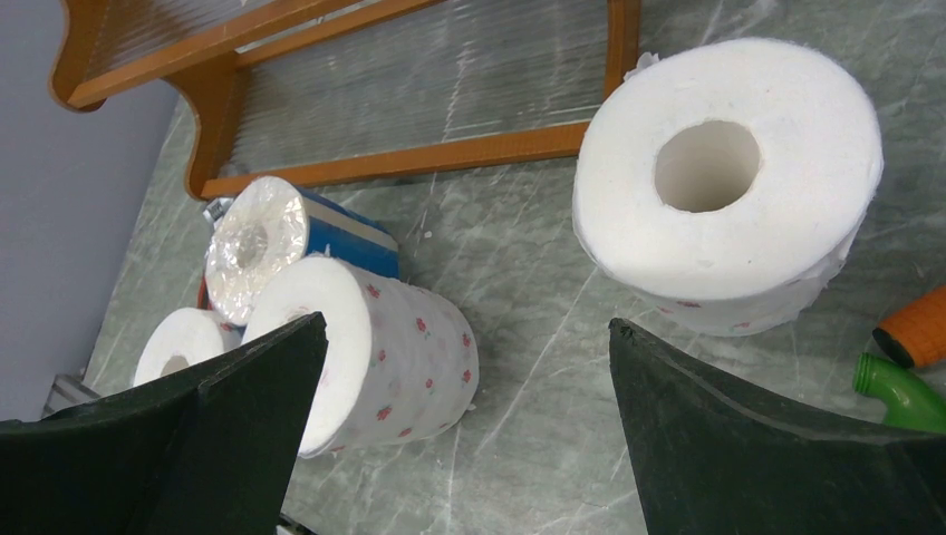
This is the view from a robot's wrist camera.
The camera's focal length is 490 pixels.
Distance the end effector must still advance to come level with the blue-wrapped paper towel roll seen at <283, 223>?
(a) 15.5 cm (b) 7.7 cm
a
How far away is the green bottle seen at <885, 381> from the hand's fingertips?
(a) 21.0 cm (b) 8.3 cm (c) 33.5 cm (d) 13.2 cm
a
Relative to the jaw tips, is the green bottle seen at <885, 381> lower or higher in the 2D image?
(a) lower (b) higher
a
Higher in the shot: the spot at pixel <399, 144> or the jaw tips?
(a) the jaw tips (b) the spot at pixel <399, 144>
b
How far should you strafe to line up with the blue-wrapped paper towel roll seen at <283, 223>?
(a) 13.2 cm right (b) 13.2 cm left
b
